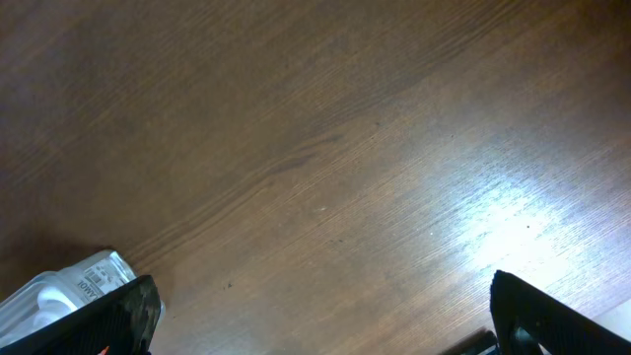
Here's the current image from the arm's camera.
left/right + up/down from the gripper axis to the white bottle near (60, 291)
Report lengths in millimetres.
241 mm to the left; 154 mm down
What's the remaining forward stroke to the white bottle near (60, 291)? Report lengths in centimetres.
15.6 cm
